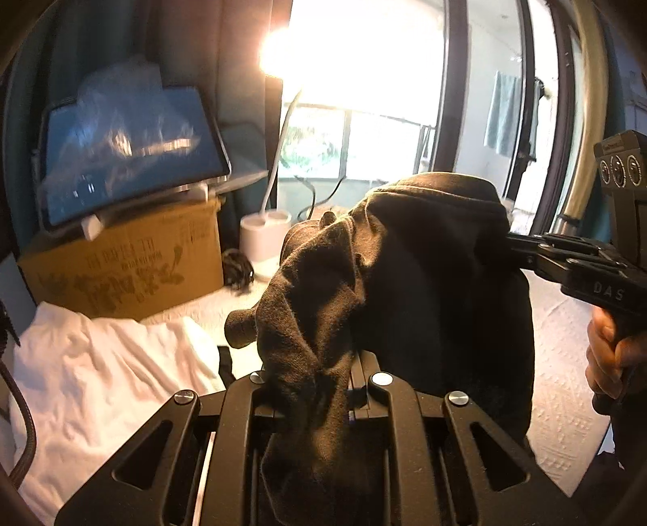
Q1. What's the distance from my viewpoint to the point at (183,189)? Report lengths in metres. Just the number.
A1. 0.231

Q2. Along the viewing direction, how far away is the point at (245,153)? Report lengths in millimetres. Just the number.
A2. 309

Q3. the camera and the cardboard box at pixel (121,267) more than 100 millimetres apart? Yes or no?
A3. yes

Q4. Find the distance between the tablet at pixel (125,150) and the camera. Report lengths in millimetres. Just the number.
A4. 171

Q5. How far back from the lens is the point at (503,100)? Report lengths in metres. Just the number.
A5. 1.080

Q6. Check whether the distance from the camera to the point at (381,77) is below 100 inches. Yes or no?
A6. yes

